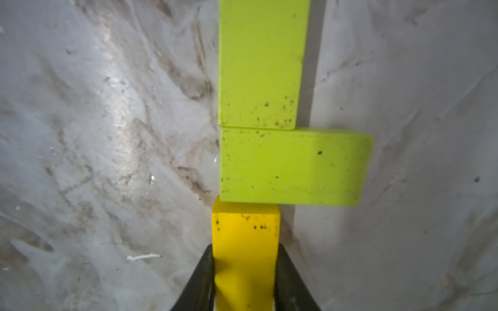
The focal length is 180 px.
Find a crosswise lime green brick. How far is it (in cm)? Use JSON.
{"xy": [293, 167], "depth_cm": 7.0}
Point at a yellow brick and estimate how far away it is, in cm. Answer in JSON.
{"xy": [246, 231], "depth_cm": 7.7}
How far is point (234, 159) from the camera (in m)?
0.068
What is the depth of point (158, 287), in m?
0.103
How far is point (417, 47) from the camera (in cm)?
7.3
